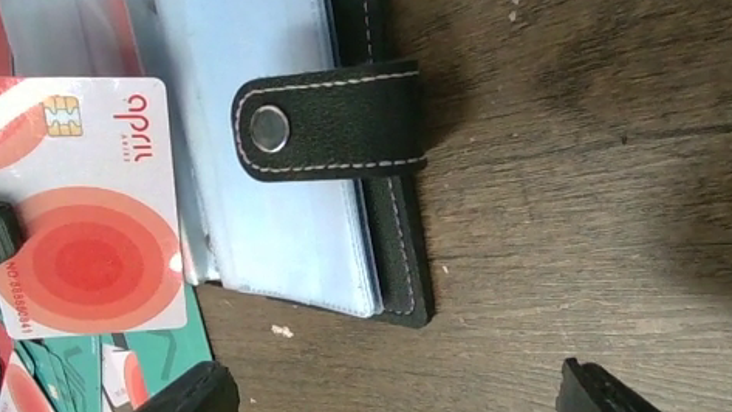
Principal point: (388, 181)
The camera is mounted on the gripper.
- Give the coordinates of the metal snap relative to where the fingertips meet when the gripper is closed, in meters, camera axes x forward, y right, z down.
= (0.029, -0.026, -0.046)
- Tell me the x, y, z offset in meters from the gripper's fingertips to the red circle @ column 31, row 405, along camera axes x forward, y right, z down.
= (0.253, -0.209, 0.096)
